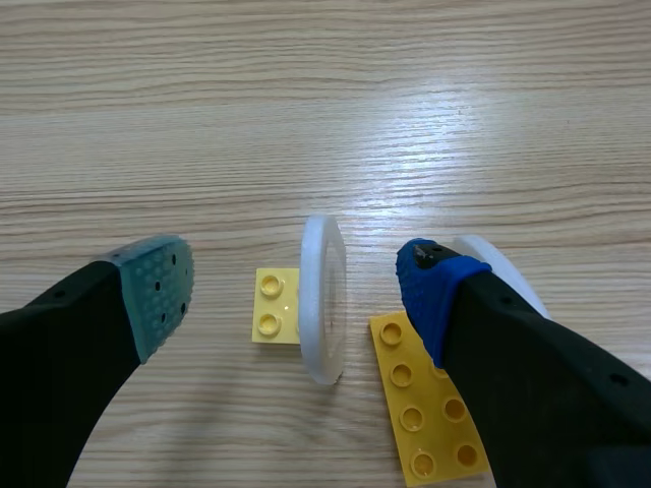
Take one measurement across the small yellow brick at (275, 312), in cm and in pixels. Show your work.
Actual span ≈ 3.2 cm
Opposite edges: (275, 268), (275, 343)
Span in the image = 343 − 268 = 75 px
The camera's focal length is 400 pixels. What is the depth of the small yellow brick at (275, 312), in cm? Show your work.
Depth = focal length × actual span ÷ span in the image = 400 × 3.2 ÷ 75 = 17.1 cm
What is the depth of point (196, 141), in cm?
22.1
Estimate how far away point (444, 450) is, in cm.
15.4
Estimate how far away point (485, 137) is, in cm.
21.6
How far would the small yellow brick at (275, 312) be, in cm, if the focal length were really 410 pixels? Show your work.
Depth = focal length × actual span ÷ span in the image = 410 × 3.2 ÷ 75 = 17.5 cm
